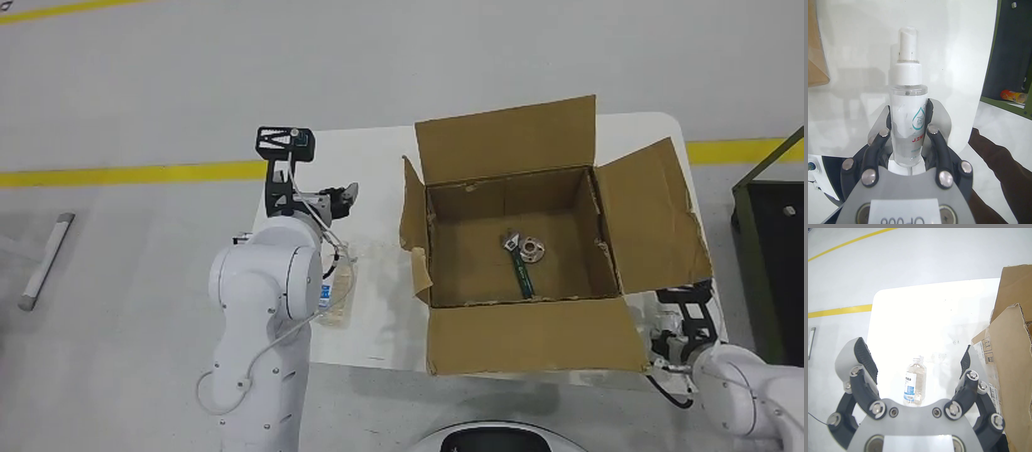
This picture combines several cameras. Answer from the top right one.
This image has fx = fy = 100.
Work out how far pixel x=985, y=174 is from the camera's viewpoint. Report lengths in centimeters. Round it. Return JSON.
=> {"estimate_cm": 110}
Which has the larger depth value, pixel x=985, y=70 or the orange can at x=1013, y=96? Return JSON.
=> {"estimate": "orange can at x=1013, y=96"}
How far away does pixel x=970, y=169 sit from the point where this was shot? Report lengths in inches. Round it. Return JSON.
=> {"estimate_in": 3}
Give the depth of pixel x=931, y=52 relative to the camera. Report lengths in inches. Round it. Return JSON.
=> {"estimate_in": 5}
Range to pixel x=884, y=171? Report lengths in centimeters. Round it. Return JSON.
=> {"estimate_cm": 6}
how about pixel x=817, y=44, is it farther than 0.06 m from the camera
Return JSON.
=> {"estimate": true}
